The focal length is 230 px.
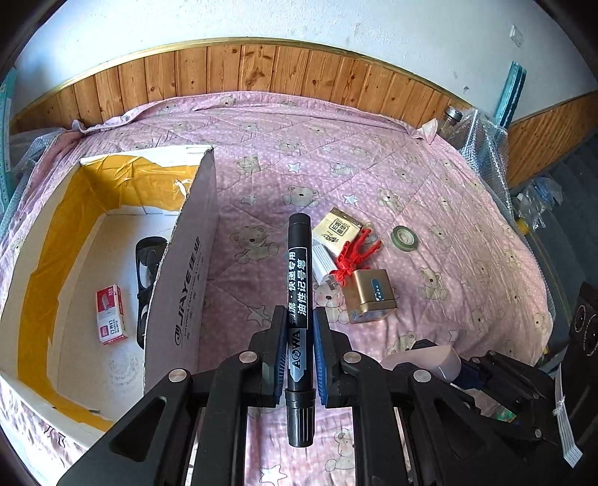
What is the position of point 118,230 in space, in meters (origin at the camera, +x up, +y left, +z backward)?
(0.036, 0.282, -0.278)

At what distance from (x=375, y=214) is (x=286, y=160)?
7.97 inches

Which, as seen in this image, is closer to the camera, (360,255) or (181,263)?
(181,263)

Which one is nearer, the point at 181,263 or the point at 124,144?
the point at 181,263

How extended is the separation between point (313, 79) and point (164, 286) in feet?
2.18

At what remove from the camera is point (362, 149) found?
520mm

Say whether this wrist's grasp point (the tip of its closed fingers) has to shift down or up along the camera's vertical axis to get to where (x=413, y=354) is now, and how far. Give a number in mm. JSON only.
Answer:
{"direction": "down", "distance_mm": 25}

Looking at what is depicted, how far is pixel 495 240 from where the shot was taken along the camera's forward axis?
0.43 m

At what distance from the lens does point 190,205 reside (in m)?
0.18

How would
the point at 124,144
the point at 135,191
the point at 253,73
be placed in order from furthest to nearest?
the point at 253,73, the point at 124,144, the point at 135,191

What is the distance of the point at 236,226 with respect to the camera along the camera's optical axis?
322mm

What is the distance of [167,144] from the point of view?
0.41m

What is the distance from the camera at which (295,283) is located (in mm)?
122

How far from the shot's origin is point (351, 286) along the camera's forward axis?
0.853ft

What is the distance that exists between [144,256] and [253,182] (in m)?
0.22

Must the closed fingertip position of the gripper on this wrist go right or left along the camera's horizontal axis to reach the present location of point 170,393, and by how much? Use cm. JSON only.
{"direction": "left", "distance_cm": 4.2}

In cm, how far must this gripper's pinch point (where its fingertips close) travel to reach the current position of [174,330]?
10.2

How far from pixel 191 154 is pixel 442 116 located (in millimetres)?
832

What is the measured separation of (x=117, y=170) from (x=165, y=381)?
30.5cm

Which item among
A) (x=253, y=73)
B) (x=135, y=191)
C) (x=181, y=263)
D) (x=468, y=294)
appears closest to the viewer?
(x=181, y=263)

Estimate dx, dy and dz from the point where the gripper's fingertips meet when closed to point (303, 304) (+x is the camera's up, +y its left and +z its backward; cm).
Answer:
(0.8, -0.3, 1.3)

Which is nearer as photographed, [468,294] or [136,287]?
[136,287]

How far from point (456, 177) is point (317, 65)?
0.53 m

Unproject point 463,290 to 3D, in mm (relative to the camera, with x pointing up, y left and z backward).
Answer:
(-65, -287, -322)

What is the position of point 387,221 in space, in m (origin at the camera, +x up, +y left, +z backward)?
(0.058, -0.158, -0.385)

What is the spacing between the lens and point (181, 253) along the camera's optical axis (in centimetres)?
17.0

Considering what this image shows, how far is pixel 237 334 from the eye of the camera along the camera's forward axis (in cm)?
23.7
